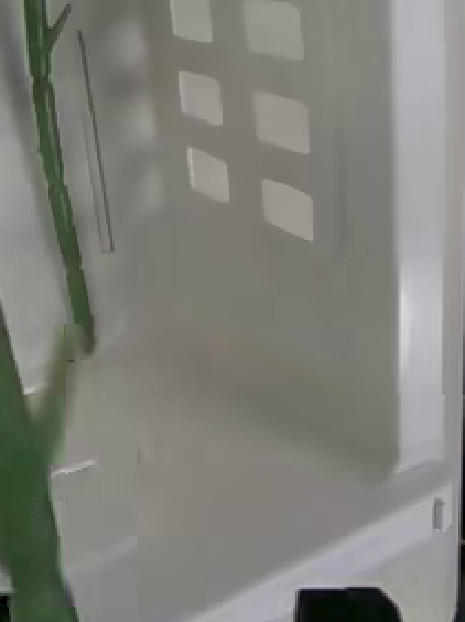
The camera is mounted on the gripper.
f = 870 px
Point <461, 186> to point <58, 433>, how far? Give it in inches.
Around 5.5 inches
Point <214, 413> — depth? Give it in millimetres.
Around 274 millimetres
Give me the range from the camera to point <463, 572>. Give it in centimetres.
Around 65.2 centimetres
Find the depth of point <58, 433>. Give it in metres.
Around 0.269 metres
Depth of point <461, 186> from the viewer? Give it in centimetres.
Around 21.3 centimetres
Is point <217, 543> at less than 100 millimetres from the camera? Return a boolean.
False
